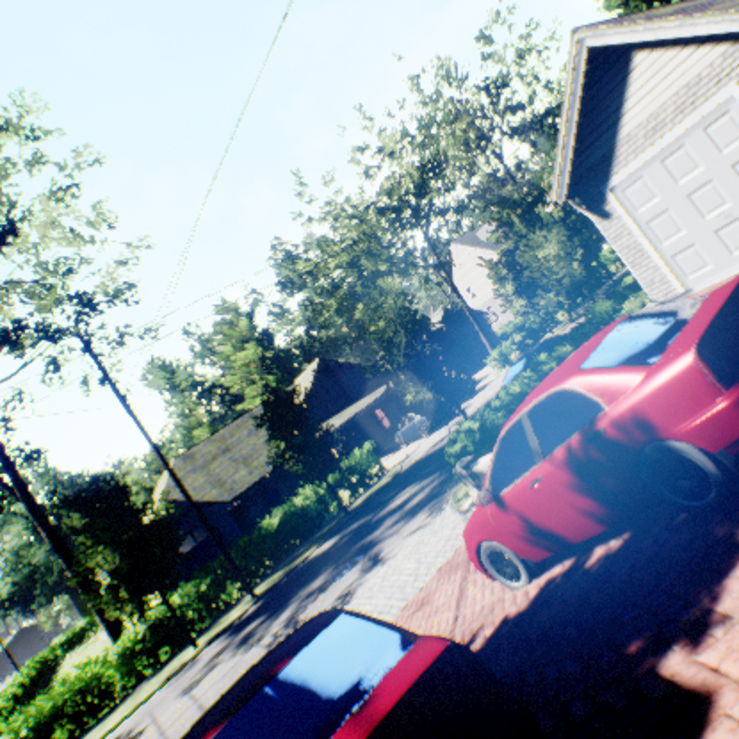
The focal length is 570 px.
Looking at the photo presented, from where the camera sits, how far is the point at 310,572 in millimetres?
20814

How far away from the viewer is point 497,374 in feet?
116

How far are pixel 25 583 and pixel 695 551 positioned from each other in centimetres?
9670

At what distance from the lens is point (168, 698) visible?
738 inches

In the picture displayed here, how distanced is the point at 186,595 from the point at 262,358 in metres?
51.3

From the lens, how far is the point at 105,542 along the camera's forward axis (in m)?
21.0

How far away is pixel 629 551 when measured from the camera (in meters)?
5.14

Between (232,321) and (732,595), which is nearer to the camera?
(732,595)

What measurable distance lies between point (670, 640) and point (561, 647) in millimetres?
1233

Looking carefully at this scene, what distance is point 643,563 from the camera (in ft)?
15.6

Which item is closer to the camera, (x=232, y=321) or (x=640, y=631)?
(x=640, y=631)

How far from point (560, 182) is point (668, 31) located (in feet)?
12.5

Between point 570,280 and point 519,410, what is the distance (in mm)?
16059

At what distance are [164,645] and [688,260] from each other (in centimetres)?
2277

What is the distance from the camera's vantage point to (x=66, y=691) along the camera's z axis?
74.6 feet

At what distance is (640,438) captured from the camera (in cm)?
462

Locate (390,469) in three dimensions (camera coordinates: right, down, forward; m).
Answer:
(1.24, 4.78, 29.19)

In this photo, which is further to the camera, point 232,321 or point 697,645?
point 232,321

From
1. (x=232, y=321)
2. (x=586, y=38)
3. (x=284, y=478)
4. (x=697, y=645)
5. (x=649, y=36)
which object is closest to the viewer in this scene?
(x=697, y=645)

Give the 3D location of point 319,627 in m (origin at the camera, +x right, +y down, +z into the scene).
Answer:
(-0.31, 1.76, 4.28)

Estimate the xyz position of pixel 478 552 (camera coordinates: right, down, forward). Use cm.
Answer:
(139, 223, 730)

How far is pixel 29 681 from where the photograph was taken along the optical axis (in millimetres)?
48226

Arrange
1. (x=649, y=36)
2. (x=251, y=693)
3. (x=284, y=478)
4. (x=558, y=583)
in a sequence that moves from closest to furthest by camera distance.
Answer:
(x=251, y=693), (x=558, y=583), (x=649, y=36), (x=284, y=478)
